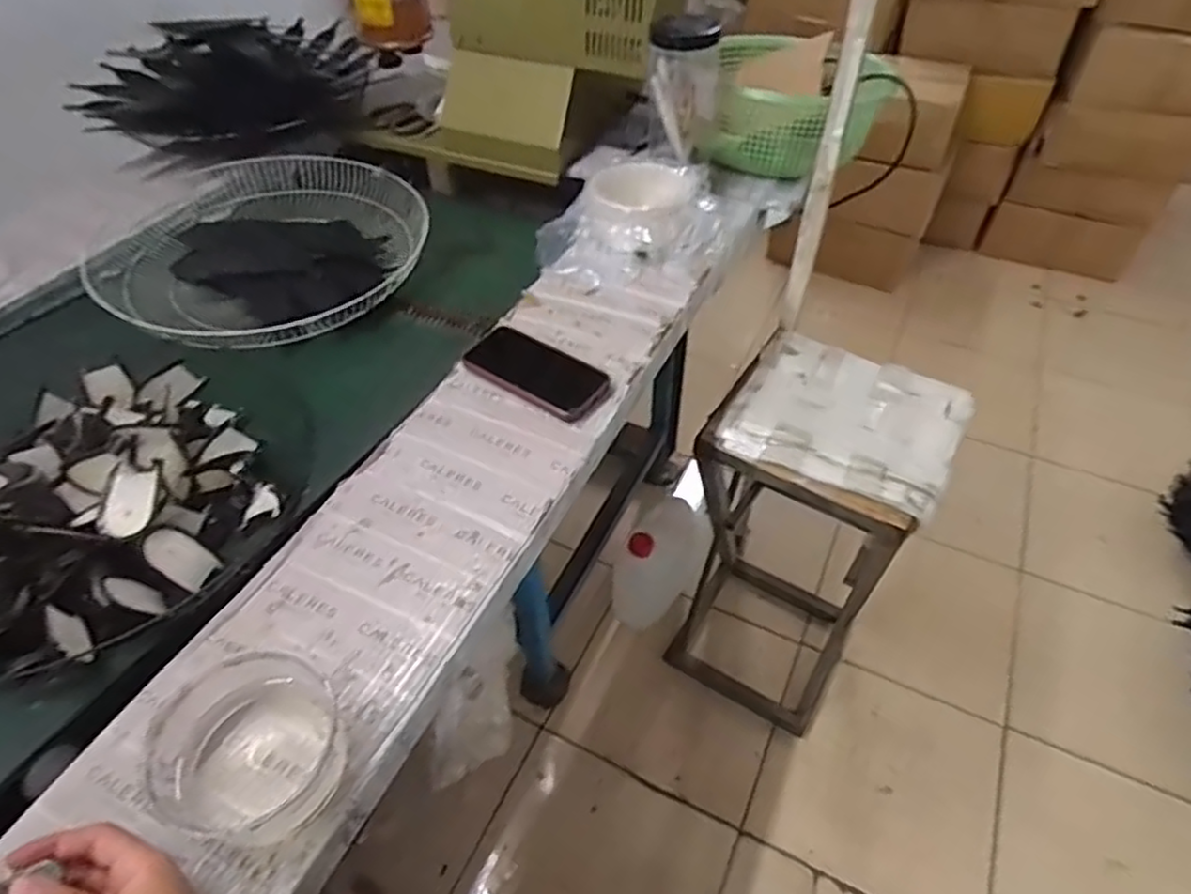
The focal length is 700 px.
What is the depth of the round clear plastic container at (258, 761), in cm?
48.3
